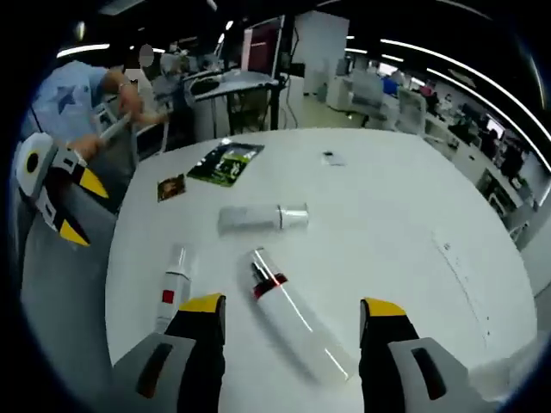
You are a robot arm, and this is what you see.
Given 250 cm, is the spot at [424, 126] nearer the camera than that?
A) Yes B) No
A
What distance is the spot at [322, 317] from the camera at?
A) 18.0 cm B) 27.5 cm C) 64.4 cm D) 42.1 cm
A
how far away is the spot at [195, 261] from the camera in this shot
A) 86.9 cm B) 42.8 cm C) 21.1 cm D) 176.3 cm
C
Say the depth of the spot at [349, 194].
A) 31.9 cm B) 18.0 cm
A
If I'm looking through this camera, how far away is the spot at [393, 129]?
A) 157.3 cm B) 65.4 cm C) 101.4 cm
A
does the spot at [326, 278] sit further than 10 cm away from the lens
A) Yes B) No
A
